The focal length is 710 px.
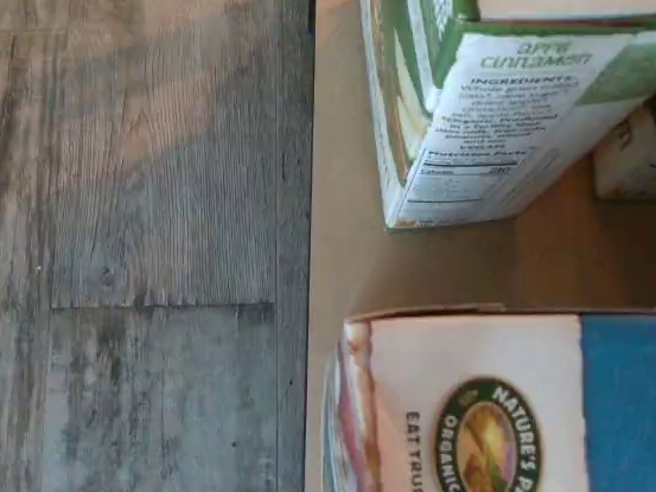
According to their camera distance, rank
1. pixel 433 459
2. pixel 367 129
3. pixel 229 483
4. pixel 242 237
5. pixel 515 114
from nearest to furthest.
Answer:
pixel 433 459, pixel 515 114, pixel 367 129, pixel 229 483, pixel 242 237

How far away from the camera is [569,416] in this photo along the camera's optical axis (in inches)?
5.43

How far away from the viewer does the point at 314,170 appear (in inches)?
14.10

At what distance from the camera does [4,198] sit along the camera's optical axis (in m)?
0.445

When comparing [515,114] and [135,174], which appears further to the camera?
[135,174]

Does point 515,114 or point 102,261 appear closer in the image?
point 515,114

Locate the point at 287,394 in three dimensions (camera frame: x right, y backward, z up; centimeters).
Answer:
(-2.3, -41.2, -8.6)

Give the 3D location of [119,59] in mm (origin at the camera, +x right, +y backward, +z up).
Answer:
(-130, -460, 116)

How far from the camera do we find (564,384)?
139 millimetres

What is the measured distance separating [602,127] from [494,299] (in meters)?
0.137

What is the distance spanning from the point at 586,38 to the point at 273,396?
300 millimetres

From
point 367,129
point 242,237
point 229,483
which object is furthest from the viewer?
point 242,237

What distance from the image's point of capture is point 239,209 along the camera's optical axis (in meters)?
0.436

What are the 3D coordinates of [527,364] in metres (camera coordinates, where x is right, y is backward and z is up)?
(0.039, -0.139, -0.023)

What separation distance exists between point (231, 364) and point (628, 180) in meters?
0.236

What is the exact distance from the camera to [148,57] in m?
0.460

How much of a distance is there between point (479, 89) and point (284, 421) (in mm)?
275

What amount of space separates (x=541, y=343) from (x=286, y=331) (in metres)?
0.289

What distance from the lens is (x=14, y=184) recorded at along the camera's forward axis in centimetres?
44.6

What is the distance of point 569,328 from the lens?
0.460ft

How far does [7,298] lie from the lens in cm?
43.1

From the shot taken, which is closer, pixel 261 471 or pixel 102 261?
pixel 261 471

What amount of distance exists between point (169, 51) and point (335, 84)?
0.146 m
